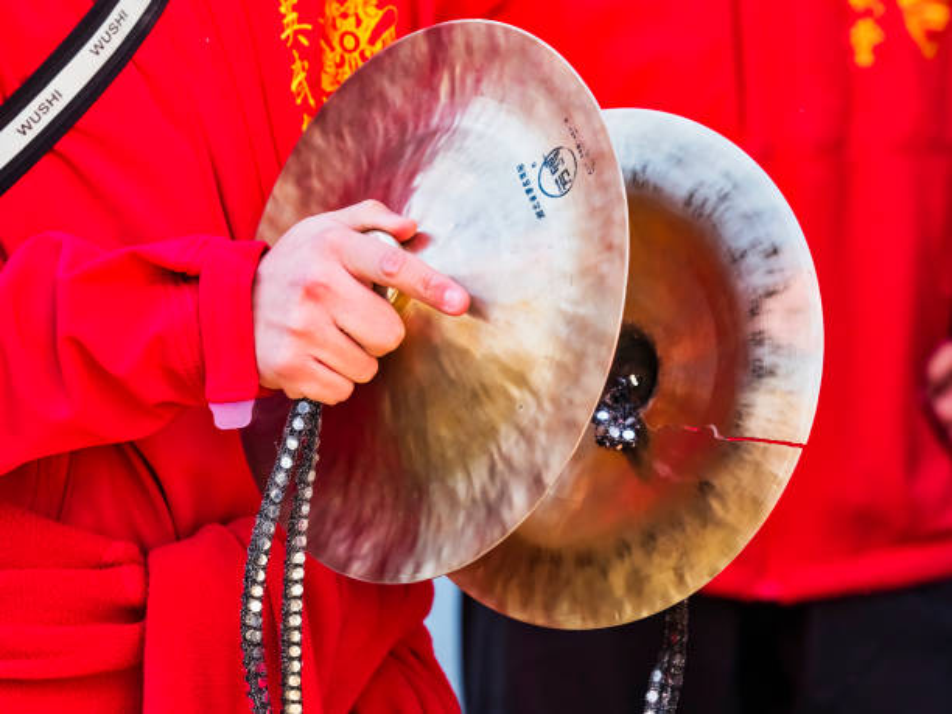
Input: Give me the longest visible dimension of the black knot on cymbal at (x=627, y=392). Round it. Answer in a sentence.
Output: Along its longest axis, the black knot on cymbal at (x=627, y=392) measures 0.07 m.
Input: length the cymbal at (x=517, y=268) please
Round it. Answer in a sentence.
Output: Based on the photo, the length of the cymbal at (x=517, y=268) is estimated at 0.28 m.
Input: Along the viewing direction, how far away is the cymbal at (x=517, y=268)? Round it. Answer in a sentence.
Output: The distance between the lens and the cymbal at (x=517, y=268) is 0.96 m.
